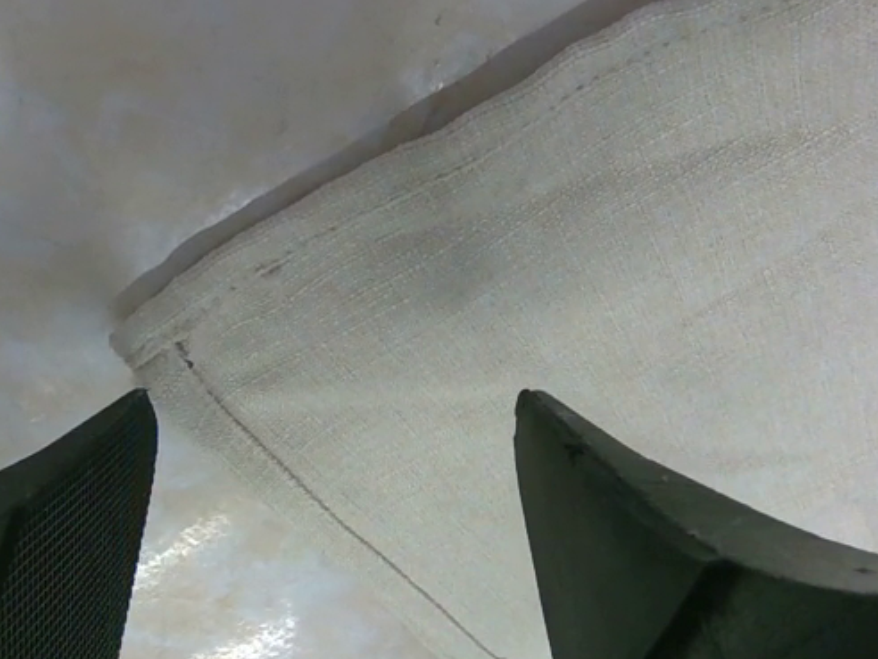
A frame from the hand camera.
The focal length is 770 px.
**can u tell if the cloth located at x=736, y=238 is left or right of gripper
Tell me briefly.**
Relative to my fingers, the cloth located at x=736, y=238 is on my right.

**How far in front of the end effector tip, along its axis, is the cloth located at x=736, y=238? Tell me briefly.**
The gripper's remaining advance to be level with the cloth located at x=736, y=238 is 43 millimetres.

